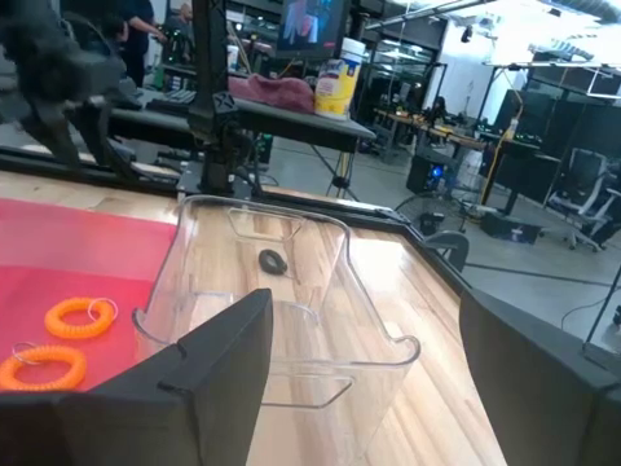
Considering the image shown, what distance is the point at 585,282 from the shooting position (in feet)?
11.031

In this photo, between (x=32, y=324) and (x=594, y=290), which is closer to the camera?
(x=32, y=324)

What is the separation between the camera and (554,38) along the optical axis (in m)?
4.683

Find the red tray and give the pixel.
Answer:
[25, 271]

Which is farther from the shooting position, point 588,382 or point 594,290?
point 594,290

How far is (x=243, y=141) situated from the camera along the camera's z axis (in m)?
0.722

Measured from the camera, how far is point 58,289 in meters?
0.408

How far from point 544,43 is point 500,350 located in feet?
19.123

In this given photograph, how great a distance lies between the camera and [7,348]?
32.3 centimetres

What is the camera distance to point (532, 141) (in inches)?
159.34

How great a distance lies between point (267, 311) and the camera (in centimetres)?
9.6

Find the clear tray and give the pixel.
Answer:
(282,304)

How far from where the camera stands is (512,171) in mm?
4252

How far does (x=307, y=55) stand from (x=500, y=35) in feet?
15.588

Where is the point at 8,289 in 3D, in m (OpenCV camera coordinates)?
(-0.276, 0.052, 0.392)

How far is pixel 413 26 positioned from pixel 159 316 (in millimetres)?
5555

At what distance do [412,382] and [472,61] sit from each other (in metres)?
5.407

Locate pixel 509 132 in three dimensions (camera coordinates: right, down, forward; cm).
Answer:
(200.7, -101.3, 412.6)

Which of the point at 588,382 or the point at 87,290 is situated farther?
the point at 87,290
